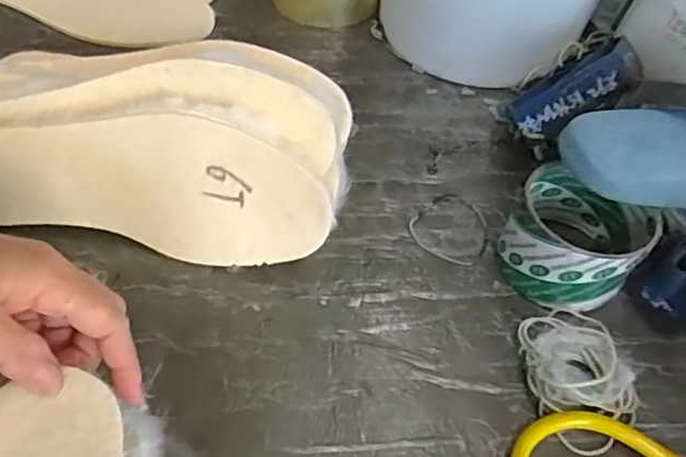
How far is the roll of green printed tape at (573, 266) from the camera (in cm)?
41.8
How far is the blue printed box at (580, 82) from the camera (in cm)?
47.0
